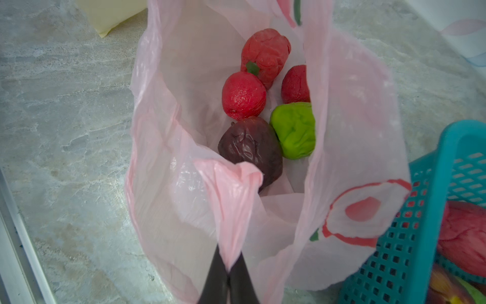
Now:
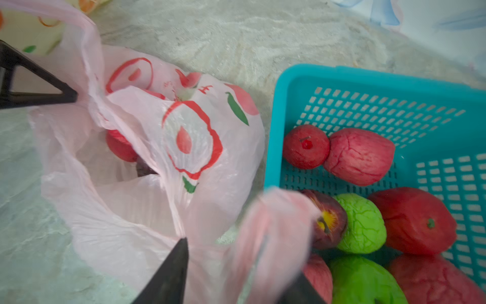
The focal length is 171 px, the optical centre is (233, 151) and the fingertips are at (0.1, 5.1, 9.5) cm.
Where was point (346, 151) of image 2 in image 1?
[475, 232]
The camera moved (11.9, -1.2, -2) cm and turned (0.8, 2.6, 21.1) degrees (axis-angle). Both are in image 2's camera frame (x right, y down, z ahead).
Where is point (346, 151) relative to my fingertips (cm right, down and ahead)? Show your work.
In image 1: (475, 232)
Lens distortion: small
Corrected for the turn = (475, 232) rotated by (-0.8, -2.6, -21.1) degrees = (466, 144)
Disparity in x = 466 - 346 = 120 px
Pixels from centre = 466 - 233 = 233 px
Depth = (focal length × move right - pixels from centre × move ahead) / disparity = (171 × 11.9 - 233 × (-2)) / 120 = (2034.9 - (-466)) / 120 = 2500.9 / 120 = 20.8 cm
Right of the camera ≈ 13.9 cm
Down from the camera ≈ 0.0 cm
Offset = (right, down, depth) - fingertips = (13.9, 0.0, 20.8) - (0.1, 5.1, 9.5) = (13.8, -5.1, 11.3) cm
Between the fingers? no
